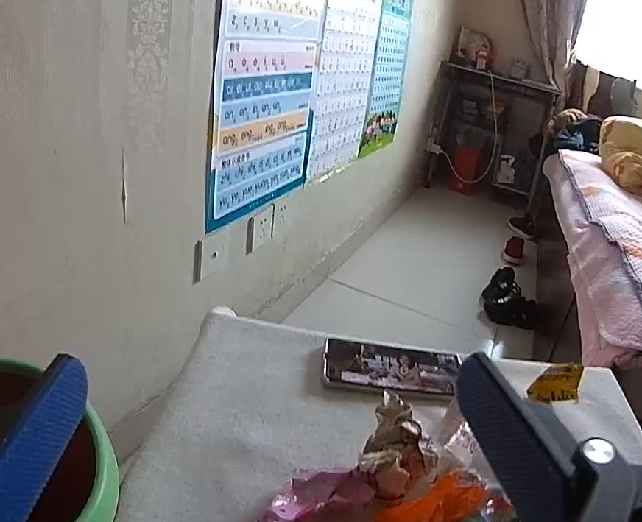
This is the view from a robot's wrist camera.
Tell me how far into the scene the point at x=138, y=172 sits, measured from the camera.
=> Approx. 60.7 centimetres.
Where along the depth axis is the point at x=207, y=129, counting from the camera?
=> Approx. 72.0 centimetres.
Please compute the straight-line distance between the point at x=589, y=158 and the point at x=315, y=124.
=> Approx. 143.1 centimetres.
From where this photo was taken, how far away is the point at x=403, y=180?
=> Approx. 214.9 centimetres.
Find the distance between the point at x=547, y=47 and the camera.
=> Approx. 224.6 centimetres.
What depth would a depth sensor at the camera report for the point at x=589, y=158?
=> Approx. 177.5 centimetres.
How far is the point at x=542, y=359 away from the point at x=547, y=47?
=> Approx. 205.4 centimetres.
